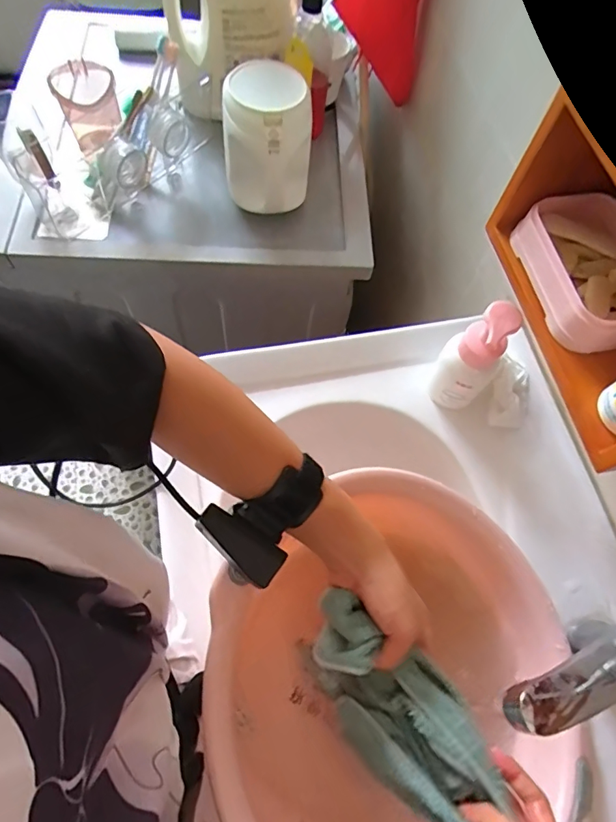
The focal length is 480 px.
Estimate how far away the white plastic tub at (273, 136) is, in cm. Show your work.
Opposite edges: (267, 59), (267, 214)
Real size ~ 22.6 cm
Apparent size = 214 - 59 = 155 px
Distance from the camera = focal length * real size / apparent size = 480 * 22.6 / 155 = 70.0 cm
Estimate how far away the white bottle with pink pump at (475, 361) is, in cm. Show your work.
Opposite edges: (518, 310), (432, 400)
Real size ~ 13.7 cm
Apparent size = sqrt((518 - 432)**2 + (400 - 310)**2) = 124 px
Distance from the camera = focal length * real size / apparent size = 480 * 13.7 / 124 = 53.0 cm
